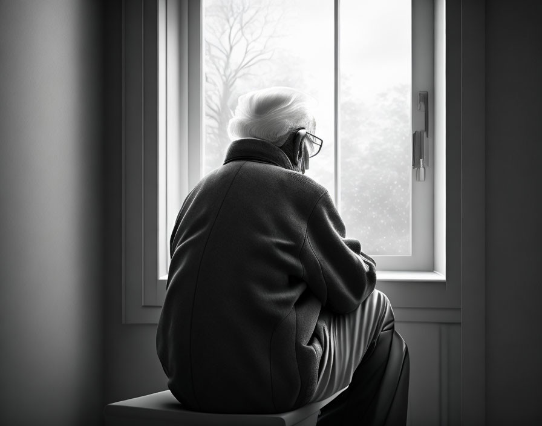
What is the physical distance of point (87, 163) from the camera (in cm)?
161

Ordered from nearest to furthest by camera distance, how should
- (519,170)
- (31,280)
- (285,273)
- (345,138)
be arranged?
(285,273) < (31,280) < (519,170) < (345,138)

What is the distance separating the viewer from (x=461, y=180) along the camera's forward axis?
1.61 metres

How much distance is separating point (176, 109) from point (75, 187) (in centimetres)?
53

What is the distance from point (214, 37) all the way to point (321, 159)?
64cm

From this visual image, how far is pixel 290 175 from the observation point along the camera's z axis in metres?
1.15

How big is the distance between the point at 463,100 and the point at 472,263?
53cm

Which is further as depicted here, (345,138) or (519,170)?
(345,138)

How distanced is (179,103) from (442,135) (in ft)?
3.22

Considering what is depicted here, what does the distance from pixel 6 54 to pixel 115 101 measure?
538 millimetres

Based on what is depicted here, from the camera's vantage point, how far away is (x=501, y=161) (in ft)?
5.28

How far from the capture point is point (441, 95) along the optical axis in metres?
1.72

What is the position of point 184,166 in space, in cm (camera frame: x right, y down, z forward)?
(-34, -18, 193)

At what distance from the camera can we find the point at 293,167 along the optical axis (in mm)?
1369

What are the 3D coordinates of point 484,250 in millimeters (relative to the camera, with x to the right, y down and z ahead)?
(693, 121, 1603)

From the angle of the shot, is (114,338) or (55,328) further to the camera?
(114,338)

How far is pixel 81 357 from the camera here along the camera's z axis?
1.59 m

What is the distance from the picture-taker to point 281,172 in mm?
1152

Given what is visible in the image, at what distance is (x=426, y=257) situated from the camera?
185cm

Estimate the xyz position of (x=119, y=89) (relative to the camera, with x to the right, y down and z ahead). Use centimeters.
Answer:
(-54, -44, 175)

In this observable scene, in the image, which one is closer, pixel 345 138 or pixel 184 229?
pixel 184 229

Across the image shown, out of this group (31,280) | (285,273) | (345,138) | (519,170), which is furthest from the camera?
(345,138)

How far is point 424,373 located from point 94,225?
121 centimetres
